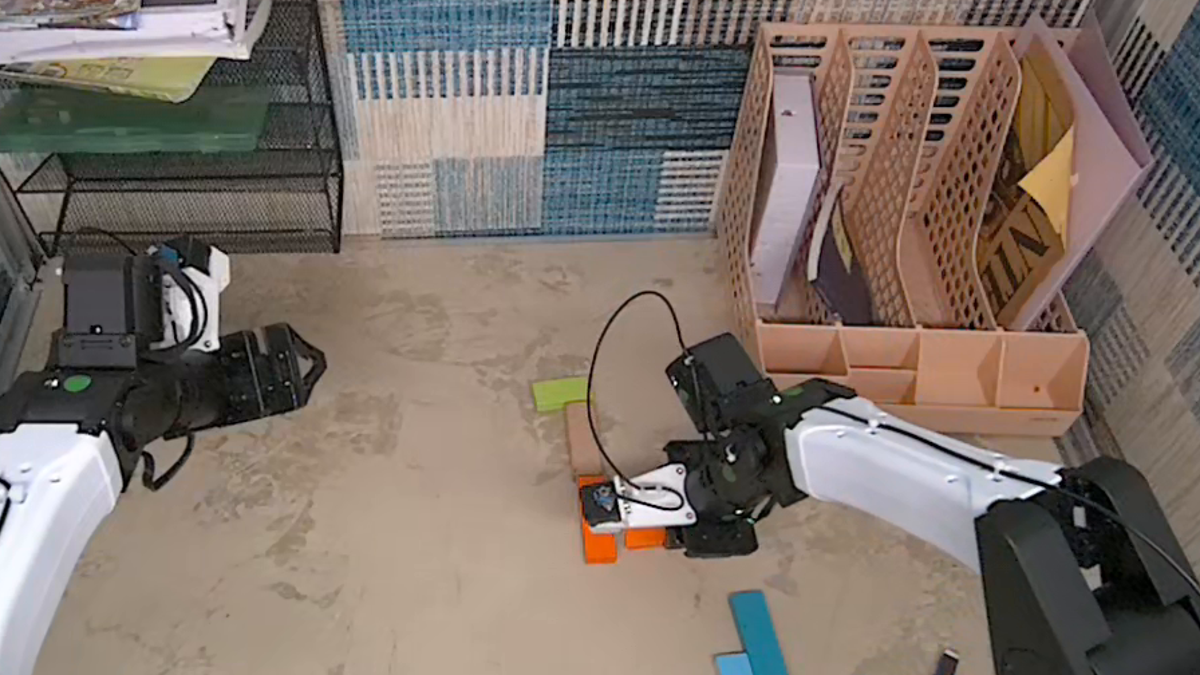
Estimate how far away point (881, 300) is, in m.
1.127
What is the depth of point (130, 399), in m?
0.607
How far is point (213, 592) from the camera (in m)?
0.955
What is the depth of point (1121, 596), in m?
0.524
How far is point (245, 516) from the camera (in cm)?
100.5
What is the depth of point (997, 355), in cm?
101.7
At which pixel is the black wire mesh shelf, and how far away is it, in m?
(233, 147), 0.961 m
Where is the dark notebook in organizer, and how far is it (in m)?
(848, 299), 1.118 m
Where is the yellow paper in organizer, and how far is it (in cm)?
(1050, 182), 92.2 cm
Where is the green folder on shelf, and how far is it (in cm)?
(60, 118), 99.5 cm
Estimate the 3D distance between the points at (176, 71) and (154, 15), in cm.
5.0
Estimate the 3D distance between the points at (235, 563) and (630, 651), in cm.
38.0
